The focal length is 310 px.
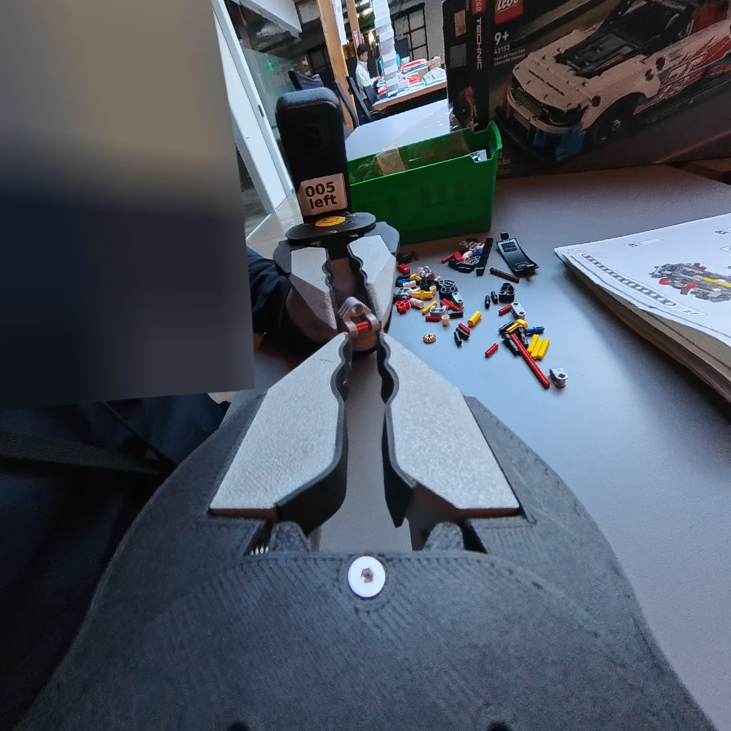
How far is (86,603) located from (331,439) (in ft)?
0.827

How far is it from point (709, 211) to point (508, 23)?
15.62 inches

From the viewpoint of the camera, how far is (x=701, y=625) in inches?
4.98

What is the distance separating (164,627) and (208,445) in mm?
39

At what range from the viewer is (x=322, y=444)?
7.8 cm

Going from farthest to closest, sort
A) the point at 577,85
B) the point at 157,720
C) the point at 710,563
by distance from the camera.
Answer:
the point at 577,85 > the point at 710,563 > the point at 157,720

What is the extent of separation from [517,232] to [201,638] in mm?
496

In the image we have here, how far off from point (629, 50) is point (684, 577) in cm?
62.5

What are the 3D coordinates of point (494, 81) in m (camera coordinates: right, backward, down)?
(0.213, -0.509, -0.471)

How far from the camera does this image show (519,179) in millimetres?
576

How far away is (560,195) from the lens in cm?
47.6

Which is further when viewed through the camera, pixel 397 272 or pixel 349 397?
pixel 397 272

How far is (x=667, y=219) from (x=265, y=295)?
464 mm

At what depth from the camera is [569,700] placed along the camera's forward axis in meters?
0.039

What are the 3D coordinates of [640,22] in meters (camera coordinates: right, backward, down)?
(0.352, -0.394, -0.440)

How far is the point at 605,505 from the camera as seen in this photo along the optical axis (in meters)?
0.165

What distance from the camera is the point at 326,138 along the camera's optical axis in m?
0.220

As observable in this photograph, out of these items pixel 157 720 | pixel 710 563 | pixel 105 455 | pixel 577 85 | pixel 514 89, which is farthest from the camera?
pixel 514 89

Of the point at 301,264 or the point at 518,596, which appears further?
the point at 301,264

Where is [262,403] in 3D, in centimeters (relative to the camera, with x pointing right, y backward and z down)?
(-3.1, -9.2, 1.1)

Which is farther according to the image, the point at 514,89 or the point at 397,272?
the point at 514,89

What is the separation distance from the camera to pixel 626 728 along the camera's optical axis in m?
0.037

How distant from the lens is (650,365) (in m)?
0.221
